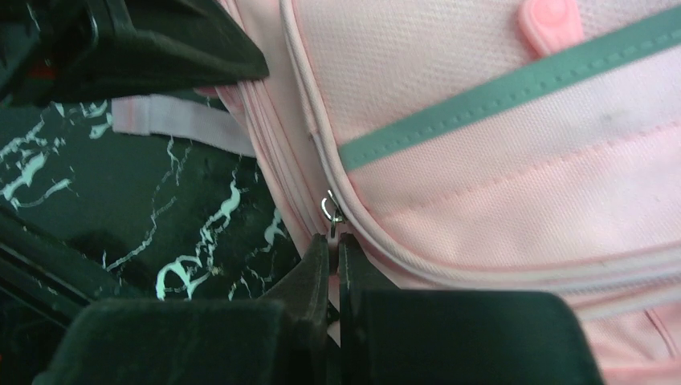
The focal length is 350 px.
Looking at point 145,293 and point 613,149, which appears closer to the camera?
point 613,149

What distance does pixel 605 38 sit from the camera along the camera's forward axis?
4.67 inches

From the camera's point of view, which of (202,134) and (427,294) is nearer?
(427,294)

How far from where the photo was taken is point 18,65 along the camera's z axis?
94 millimetres

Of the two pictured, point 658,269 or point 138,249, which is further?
point 138,249

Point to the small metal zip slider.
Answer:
(331, 210)

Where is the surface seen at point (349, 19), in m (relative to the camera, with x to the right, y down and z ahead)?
(0.003, -0.064, 0.126)

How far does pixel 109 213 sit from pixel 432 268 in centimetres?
21.3

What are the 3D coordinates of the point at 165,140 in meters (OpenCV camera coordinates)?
(-0.118, -0.037, 0.232)

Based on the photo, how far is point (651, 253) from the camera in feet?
0.406

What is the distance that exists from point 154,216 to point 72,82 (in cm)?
13.4

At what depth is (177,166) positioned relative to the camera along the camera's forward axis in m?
0.230

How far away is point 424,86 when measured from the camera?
126 mm

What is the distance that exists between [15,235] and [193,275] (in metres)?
0.127

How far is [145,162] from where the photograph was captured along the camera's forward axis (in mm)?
231

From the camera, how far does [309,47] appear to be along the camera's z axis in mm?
131

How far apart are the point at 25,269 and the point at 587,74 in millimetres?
330

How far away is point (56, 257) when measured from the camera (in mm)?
230
